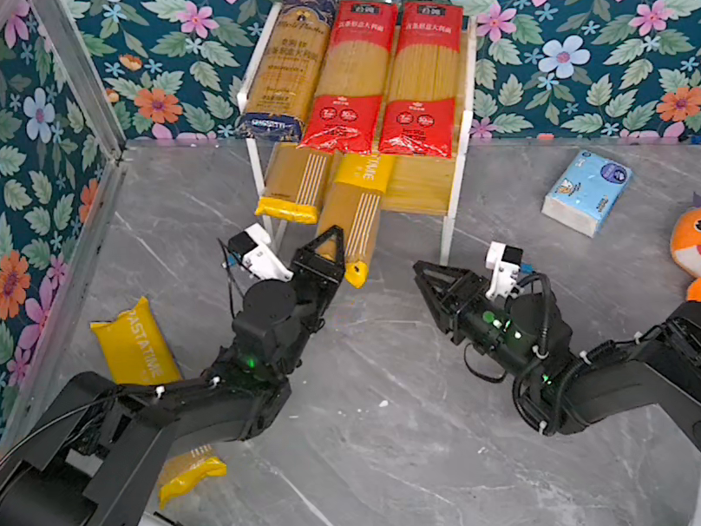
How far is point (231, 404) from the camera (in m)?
0.625
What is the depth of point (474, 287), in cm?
80.1
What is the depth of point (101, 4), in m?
1.038
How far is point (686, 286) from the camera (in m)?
1.003
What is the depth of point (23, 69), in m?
0.998
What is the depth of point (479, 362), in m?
0.809
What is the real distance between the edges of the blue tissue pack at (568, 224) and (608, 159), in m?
0.147
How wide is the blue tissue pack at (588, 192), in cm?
10.3
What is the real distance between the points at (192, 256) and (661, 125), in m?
0.914
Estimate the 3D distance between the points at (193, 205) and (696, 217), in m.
0.853
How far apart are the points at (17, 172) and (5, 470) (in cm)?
64.4
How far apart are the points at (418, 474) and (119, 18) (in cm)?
85.5
